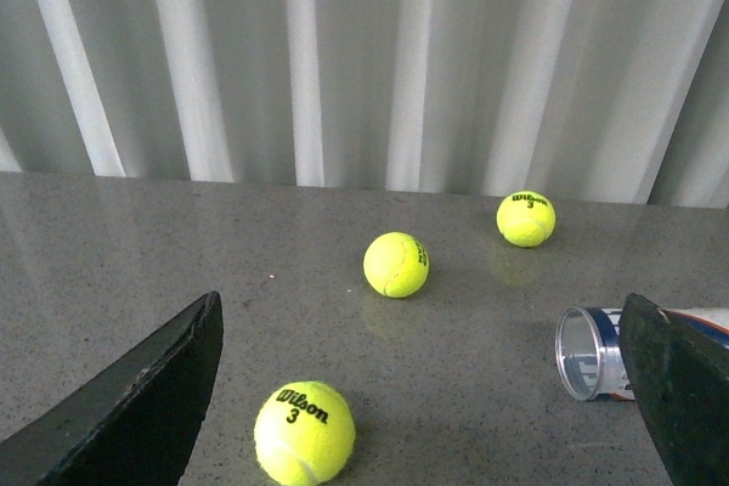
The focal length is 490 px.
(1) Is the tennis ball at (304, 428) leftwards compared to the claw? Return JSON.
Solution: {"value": true}
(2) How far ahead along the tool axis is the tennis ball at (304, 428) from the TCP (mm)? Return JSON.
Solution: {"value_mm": 120}
